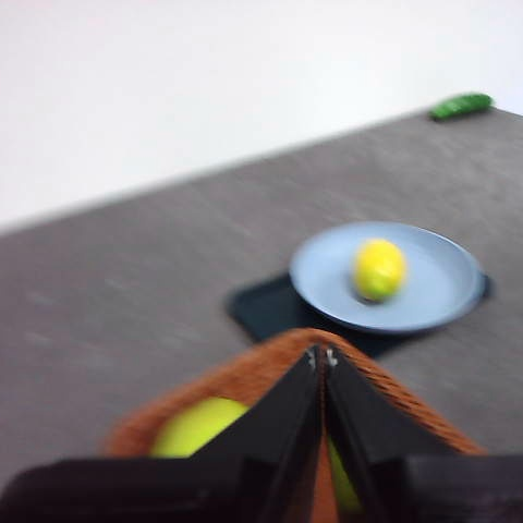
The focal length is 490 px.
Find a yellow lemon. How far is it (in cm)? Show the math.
Pixel: (379, 269)
Opposite edges: (378, 239), (378, 302)
Apparent span = 302 - 239 = 63 px
Actual span ≈ 7.0 cm
Distance = focal length * actual span / apparent span = 490 * 7.0 / 63 = 54.4 cm
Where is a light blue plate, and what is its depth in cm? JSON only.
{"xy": [445, 286], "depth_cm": 55.7}
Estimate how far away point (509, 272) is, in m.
0.598
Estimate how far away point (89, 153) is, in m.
0.747
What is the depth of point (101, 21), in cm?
68.3
